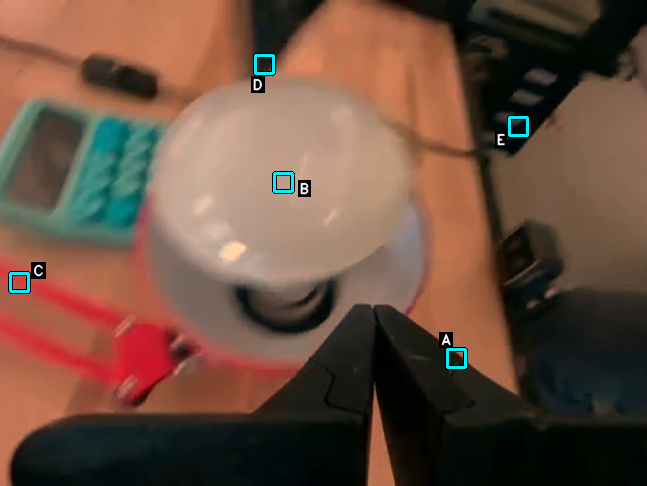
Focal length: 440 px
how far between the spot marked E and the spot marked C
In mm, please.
736mm

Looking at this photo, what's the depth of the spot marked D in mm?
203mm

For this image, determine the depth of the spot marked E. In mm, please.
739mm

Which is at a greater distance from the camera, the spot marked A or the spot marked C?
the spot marked C

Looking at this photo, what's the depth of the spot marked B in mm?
143mm

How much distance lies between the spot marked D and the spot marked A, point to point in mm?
172mm

